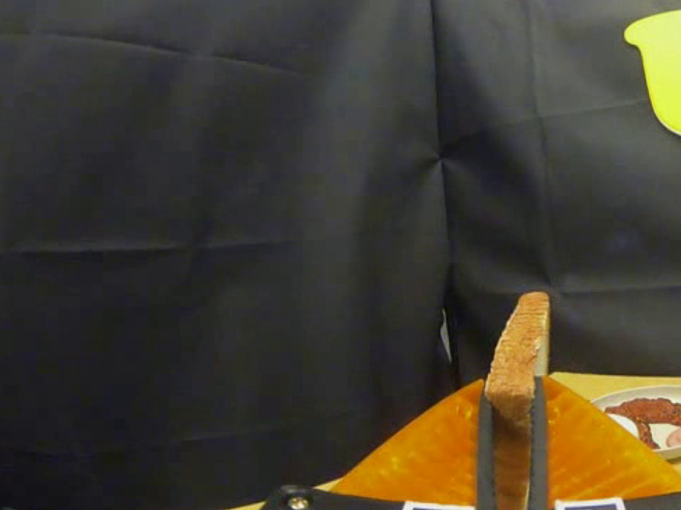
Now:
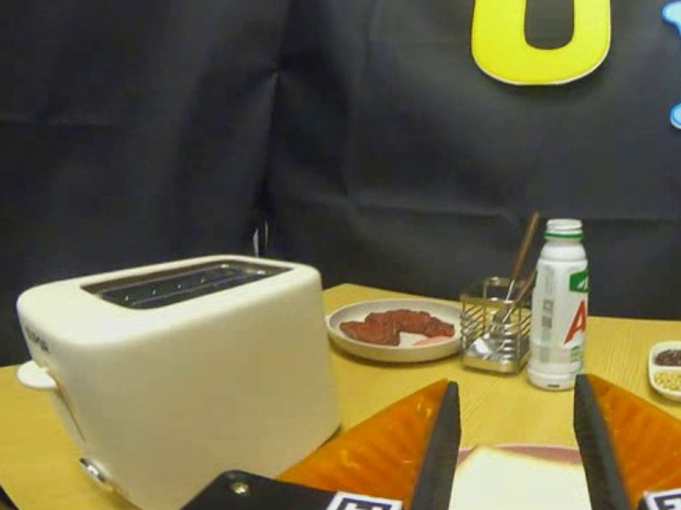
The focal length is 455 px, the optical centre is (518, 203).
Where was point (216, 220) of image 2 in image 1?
[405, 326]
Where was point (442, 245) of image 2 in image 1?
[670, 320]
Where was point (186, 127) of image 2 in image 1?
[360, 229]
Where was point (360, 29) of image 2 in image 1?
[525, 102]
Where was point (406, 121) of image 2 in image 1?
[605, 194]
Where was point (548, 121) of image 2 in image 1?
out of view
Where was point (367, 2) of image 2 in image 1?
[522, 71]
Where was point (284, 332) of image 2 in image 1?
hidden
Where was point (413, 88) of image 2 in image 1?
[604, 157]
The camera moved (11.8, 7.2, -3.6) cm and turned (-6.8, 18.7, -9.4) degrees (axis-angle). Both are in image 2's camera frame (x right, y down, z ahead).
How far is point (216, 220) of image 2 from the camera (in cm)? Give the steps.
Same point in image 1: (405, 326)
Lens distortion: too large to triangulate
Depth ≈ 81.9 cm
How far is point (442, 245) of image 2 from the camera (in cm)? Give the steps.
Same point in image 1: (670, 320)
Lens distortion: too large to triangulate
Depth ≈ 83.9 cm
